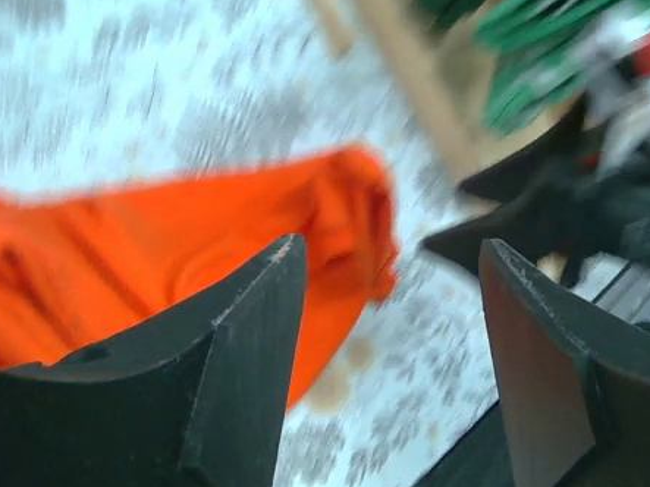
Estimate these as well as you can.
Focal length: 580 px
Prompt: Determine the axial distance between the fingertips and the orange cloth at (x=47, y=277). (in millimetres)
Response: 66 mm

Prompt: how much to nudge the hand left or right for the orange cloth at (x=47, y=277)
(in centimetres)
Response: 17.9 cm left

